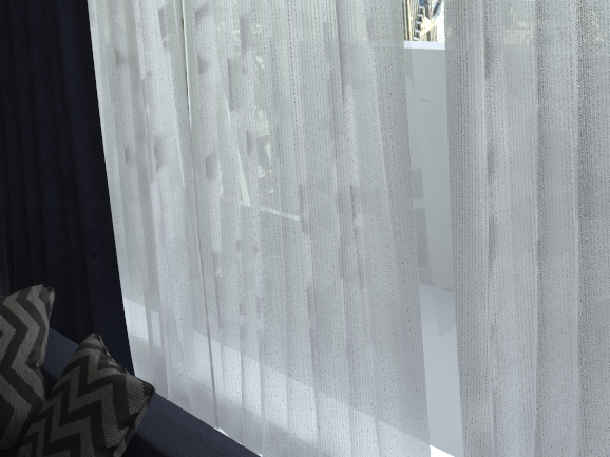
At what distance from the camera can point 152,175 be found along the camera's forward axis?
142 inches

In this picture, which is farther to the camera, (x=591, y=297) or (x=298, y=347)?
(x=298, y=347)

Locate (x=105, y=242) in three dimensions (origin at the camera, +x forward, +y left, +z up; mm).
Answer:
(3949, 829, -53)

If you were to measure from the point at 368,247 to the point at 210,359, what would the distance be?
111 cm

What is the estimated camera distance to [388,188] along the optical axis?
8.42ft

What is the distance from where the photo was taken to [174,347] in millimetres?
3773

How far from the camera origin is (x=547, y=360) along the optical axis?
7.25 ft

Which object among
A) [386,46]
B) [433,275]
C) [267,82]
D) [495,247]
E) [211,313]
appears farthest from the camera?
[211,313]

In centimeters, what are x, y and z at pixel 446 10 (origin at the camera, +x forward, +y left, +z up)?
(219, -34, 52)

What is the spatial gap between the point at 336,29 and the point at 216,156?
2.51ft

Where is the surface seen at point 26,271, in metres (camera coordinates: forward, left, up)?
(4.61, 1.34, -0.20)

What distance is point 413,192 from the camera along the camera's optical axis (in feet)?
8.73

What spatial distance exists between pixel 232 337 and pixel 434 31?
1441 millimetres

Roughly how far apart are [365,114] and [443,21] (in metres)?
0.35

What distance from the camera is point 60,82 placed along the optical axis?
3.96 metres

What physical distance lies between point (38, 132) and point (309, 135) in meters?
1.79

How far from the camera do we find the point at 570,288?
216 cm

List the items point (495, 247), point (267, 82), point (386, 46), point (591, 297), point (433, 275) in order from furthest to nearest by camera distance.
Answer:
point (267, 82) → point (433, 275) → point (386, 46) → point (495, 247) → point (591, 297)

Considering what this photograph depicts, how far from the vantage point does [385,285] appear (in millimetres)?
2703

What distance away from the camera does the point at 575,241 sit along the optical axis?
6.93 feet

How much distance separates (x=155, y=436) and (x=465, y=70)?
1.26 metres

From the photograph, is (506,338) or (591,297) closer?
(591,297)

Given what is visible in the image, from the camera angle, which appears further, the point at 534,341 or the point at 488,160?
the point at 534,341
